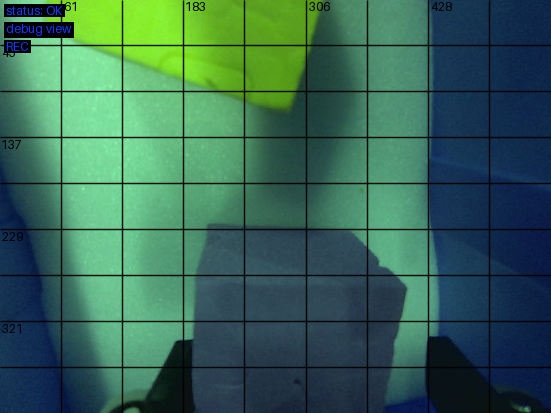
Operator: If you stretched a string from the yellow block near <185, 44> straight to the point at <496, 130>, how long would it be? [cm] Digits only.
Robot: 10.2
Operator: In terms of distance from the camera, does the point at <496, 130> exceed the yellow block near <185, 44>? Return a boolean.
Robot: True
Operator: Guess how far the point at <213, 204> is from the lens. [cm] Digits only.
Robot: 16.9
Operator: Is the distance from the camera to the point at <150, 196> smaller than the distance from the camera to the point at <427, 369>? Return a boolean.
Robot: False
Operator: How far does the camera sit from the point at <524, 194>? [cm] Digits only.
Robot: 12.1
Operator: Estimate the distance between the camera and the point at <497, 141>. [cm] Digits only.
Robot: 13.2
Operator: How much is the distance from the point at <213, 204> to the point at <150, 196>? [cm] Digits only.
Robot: 2.6
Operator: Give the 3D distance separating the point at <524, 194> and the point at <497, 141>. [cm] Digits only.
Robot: 2.1
